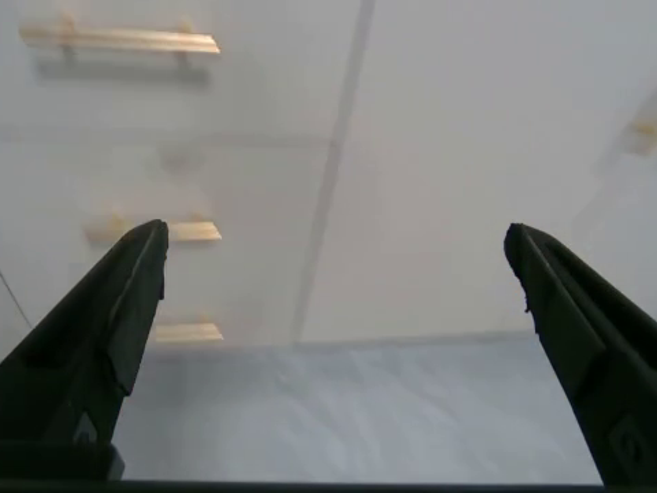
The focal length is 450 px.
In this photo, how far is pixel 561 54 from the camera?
1.754ft

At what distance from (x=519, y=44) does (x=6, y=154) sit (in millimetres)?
596

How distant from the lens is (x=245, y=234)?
0.658 m

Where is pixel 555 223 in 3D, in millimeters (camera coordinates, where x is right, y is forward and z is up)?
(389, 786, 39)

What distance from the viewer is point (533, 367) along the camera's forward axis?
1.048m

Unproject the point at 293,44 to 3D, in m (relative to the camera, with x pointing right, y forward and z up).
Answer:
(-0.037, 0.465, 0.212)

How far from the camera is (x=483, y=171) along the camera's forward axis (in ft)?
2.192

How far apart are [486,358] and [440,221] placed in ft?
1.521

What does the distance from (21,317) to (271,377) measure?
1.542 ft

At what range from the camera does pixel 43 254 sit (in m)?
0.601

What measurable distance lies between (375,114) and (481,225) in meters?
0.313

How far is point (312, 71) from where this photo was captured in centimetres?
49.4

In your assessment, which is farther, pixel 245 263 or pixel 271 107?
pixel 245 263

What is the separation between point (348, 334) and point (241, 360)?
232mm

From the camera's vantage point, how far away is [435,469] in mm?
880

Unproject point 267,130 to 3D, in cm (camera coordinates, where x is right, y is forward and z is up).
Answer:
(-7.4, 53.6, 14.0)

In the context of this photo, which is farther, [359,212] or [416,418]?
[416,418]

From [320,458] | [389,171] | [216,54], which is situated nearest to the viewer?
[216,54]

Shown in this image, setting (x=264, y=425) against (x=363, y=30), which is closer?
(x=363, y=30)

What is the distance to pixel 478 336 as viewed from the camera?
3.542ft

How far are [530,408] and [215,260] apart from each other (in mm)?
758

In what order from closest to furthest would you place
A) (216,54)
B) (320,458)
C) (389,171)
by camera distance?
(216,54)
(389,171)
(320,458)

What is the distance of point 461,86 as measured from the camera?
1.812 ft
